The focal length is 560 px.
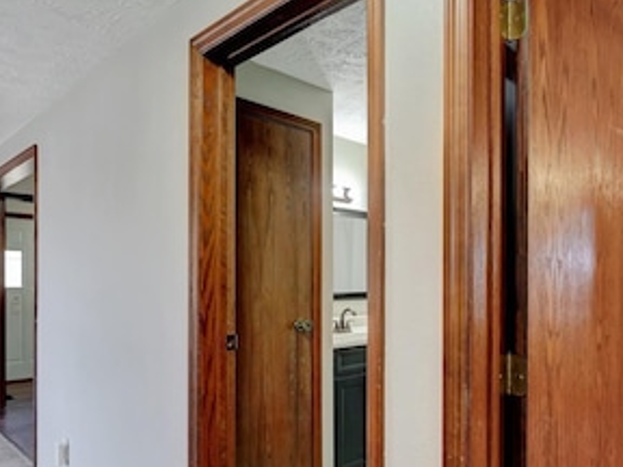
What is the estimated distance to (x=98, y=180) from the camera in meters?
2.78

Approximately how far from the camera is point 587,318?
1221mm

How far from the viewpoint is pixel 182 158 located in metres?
2.10

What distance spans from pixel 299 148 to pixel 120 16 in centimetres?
93

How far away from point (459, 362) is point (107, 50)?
2279mm

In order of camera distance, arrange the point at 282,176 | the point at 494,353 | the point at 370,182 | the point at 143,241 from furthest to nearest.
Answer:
1. the point at 282,176
2. the point at 143,241
3. the point at 370,182
4. the point at 494,353

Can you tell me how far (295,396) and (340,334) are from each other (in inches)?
32.9

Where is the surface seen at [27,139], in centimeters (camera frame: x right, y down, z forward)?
(-172, -55, 391)

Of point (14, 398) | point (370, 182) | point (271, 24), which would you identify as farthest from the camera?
point (14, 398)

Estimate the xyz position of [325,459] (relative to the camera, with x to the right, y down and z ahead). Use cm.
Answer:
(9, 121, 287)

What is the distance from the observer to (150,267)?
2.28m

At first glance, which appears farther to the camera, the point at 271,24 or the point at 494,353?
the point at 271,24

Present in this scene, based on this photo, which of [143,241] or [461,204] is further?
[143,241]

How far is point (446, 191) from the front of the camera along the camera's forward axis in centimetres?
112

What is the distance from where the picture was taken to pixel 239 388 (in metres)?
2.51

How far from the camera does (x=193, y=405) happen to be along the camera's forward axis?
1936mm

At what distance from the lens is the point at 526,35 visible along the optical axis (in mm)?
1146

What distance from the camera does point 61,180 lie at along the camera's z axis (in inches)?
126

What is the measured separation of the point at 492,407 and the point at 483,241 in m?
0.34

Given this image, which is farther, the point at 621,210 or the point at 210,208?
the point at 210,208

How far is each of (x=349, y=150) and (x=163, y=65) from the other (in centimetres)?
175

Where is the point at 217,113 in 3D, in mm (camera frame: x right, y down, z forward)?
(-295, -395, 2042)

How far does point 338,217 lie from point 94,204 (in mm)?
1499
